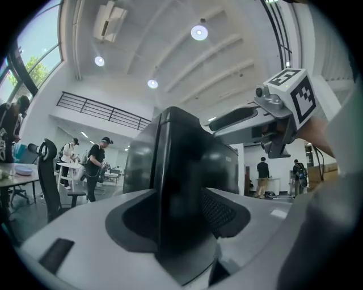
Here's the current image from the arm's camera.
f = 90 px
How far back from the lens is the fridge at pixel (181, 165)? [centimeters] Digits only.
11

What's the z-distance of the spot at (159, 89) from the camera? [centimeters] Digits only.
531

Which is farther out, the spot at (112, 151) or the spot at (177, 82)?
spot at (112, 151)

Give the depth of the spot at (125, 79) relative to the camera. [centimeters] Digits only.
378

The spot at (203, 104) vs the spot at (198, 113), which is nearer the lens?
spot at (203, 104)

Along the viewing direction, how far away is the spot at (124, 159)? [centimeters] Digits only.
614

